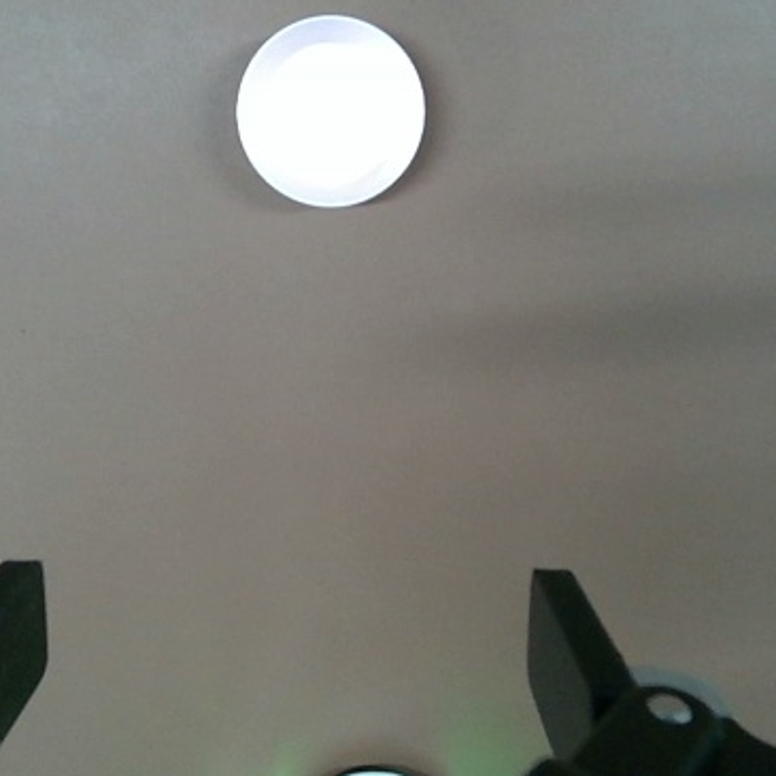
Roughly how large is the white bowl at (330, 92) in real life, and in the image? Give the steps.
Actual size ≈ 12.4 cm
Edges: (279, 188), (383, 32)
Size in pixels = √((383 - 279)² + (188 - 32)²) = 187 px
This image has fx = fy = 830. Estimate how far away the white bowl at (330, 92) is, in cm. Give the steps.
Distance = focal length · actual size / size in pixels = 830 · 12.4 / 187 = 55.0 cm
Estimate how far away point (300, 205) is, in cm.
57.8
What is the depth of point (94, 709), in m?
0.66
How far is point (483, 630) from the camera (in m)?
0.64
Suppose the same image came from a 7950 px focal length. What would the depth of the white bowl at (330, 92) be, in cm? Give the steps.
Distance = focal length · actual size / size in pixels = 7950 · 12.4 / 187 = 527.2 cm
